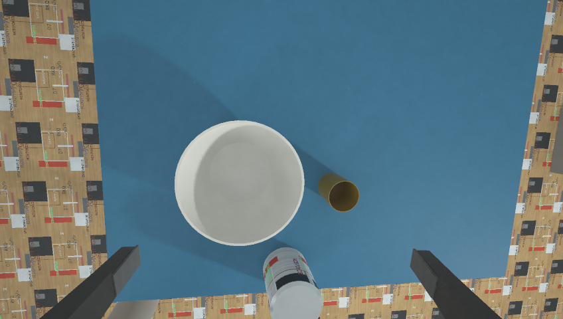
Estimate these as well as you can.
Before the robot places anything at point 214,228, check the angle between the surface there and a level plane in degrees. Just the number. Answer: 80
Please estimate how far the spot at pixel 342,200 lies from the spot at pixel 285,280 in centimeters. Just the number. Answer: 15.5
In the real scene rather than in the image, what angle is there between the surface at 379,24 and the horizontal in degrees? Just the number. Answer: 0
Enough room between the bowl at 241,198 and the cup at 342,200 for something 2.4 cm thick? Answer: yep
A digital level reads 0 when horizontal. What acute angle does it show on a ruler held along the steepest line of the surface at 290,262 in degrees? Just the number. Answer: 90
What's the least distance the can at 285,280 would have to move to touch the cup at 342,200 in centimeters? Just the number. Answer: 9.8
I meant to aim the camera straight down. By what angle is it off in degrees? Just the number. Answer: 12
